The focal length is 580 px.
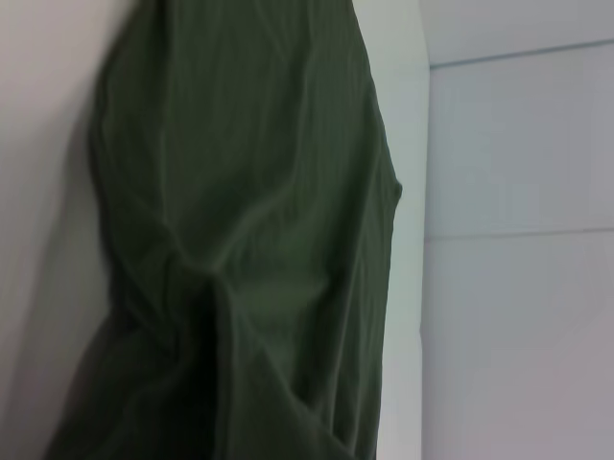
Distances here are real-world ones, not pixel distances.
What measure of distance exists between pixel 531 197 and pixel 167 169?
0.869 metres

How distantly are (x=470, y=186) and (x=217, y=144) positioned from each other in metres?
0.825

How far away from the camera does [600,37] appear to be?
1049 millimetres

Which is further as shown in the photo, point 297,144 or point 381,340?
point 381,340

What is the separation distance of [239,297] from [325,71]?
23.0 cm

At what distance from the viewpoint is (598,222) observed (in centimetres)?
92.6

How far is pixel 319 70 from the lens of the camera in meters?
0.434

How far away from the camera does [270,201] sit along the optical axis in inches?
12.74

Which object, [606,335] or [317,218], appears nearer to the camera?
[317,218]

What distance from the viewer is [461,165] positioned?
3.460 ft

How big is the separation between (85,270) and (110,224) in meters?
0.019

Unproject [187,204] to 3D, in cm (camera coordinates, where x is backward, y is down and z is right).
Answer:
(-24.9, -1.3, -4.8)

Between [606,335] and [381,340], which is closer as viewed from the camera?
[381,340]

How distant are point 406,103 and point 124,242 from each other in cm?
71.5

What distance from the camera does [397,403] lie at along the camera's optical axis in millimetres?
688

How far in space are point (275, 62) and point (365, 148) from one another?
0.689 feet

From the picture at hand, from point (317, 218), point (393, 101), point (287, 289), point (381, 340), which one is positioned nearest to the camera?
point (287, 289)

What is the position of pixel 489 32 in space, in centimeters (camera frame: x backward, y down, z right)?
(-107.9, -37.0, 34.5)

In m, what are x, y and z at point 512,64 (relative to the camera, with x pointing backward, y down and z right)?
(-1.104, -0.318, 0.396)

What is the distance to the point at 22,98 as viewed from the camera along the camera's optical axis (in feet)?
0.561

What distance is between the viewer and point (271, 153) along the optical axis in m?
0.334

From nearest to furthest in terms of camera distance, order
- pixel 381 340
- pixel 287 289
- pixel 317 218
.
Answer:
pixel 287 289 < pixel 317 218 < pixel 381 340

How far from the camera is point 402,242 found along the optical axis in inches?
30.70
